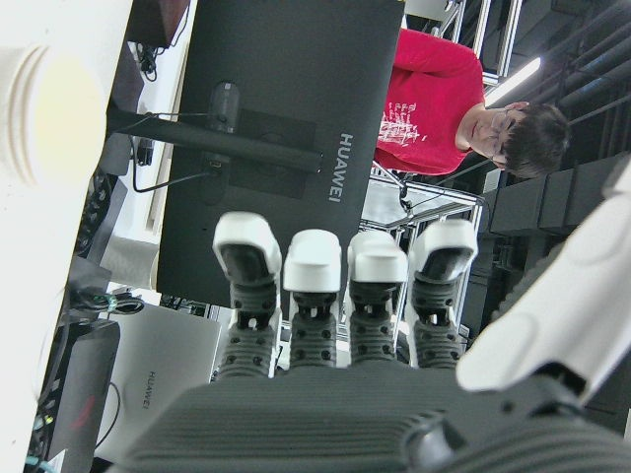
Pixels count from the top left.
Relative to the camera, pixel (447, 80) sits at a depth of 1.282 meters.
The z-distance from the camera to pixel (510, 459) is 0.065 meters.
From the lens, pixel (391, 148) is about 1.368 meters away.
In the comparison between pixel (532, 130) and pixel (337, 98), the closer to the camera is pixel (337, 98).
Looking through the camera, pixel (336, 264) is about 0.173 meters away.
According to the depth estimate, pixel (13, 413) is 0.466 meters from the camera.
